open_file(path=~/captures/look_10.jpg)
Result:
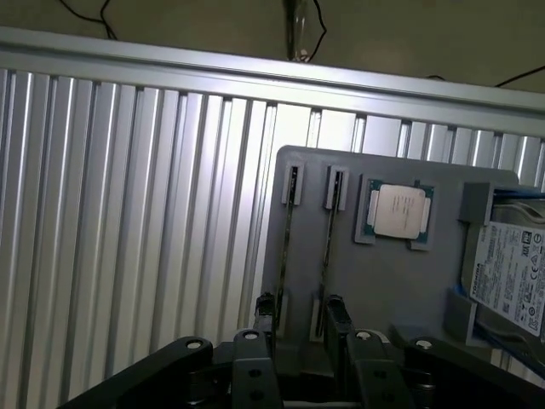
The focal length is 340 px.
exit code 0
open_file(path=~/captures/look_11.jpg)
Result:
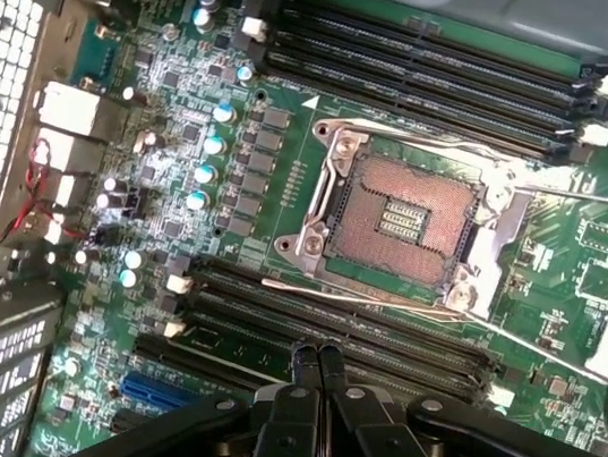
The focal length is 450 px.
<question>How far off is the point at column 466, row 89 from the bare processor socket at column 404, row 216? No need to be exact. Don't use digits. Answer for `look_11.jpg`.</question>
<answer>sixty-two millimetres</answer>
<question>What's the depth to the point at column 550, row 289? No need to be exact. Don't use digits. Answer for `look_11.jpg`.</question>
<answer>two hundred four millimetres</answer>
